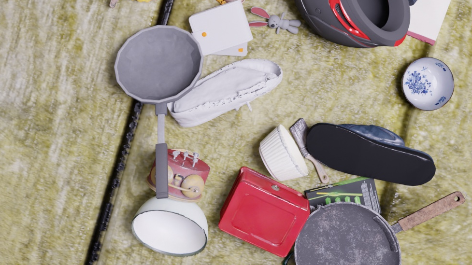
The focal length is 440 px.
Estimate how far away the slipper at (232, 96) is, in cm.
91.4
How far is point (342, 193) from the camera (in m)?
0.942
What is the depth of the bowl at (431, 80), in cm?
95.2
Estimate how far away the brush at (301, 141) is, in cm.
95.6
